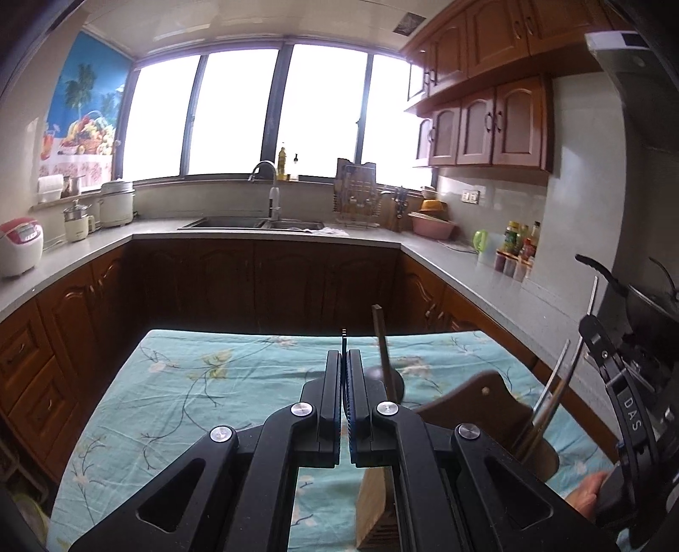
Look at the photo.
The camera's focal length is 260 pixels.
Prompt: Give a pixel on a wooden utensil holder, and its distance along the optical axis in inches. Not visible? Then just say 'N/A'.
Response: (488, 408), 5.4 in

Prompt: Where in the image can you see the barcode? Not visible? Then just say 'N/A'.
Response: N/A

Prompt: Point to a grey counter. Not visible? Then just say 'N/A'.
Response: (488, 289)

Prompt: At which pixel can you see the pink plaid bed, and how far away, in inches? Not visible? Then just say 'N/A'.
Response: N/A

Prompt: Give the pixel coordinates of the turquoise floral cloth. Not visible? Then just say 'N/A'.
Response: (212, 382)

